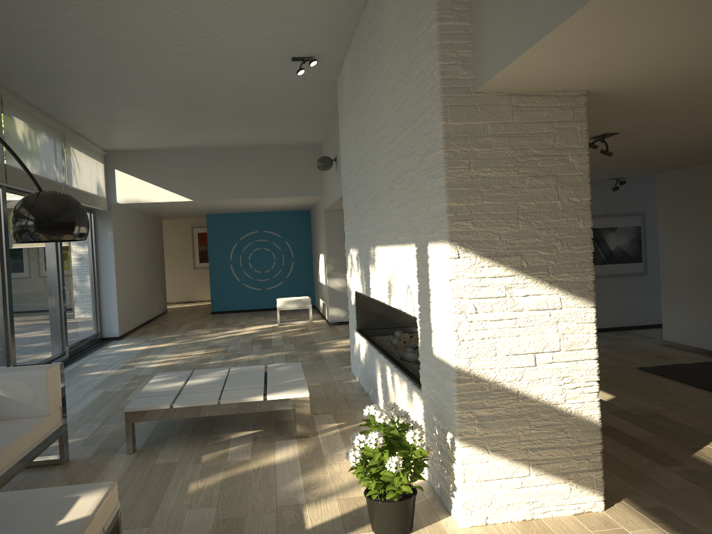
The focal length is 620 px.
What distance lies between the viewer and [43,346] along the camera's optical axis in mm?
7266

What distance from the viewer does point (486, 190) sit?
9.11ft

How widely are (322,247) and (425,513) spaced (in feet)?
27.1

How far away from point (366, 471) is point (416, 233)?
1.26m

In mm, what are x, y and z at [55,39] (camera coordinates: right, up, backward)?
(-2375, 1734, -4881)

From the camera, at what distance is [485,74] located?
261 centimetres

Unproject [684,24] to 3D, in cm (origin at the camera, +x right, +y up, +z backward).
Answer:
(107, 76, -201)

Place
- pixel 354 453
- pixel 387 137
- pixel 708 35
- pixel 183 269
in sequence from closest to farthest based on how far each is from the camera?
pixel 708 35, pixel 354 453, pixel 387 137, pixel 183 269

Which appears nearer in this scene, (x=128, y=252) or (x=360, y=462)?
(x=360, y=462)

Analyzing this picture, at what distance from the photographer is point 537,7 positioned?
6.90 ft

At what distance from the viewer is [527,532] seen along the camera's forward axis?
8.87 feet

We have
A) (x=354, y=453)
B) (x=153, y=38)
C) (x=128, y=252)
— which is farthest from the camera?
(x=128, y=252)

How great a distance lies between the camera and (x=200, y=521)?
2985mm

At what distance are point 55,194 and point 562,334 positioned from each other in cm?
224

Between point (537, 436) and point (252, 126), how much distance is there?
6.76m

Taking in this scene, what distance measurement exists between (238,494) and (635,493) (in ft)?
6.65

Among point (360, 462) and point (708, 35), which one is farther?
point (360, 462)

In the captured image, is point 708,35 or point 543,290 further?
point 543,290

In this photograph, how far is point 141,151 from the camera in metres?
9.98

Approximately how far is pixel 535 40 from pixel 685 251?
5394mm

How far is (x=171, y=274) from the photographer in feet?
56.2

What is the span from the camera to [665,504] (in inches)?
115

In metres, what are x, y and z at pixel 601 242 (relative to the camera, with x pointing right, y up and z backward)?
(3.26, 0.22, -8.19)
